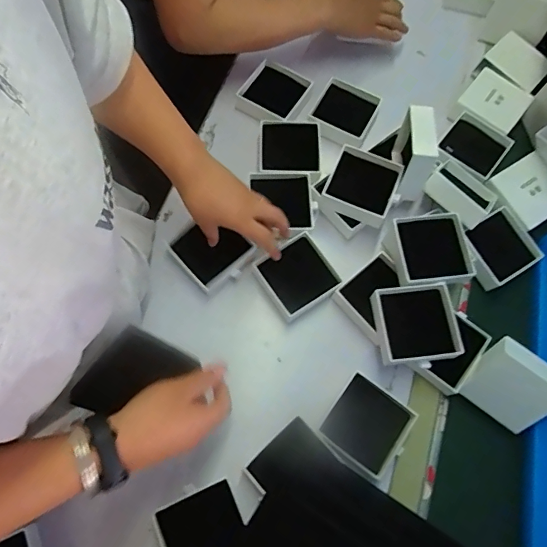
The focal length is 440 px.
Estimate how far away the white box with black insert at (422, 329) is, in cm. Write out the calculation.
Edge pixels: (376, 330), (456, 318)
True size ≈ 9.9 cm
Size in pixels = √((456 − 376)² + (330 − 318)²) = 81 px
Distance from the camera = focal length × true size / size in pixels = 440 × 9.9 / 81 = 53.8 cm
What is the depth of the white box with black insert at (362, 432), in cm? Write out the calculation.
Edge pixels: (335, 402), (399, 447)
True size ≈ 9.2 cm
Size in pixels = √((399 − 335)² + (447 − 402)²) = 78 px
Distance from the camera = focal length × true size / size in pixels = 440 × 9.2 / 78 = 51.9 cm
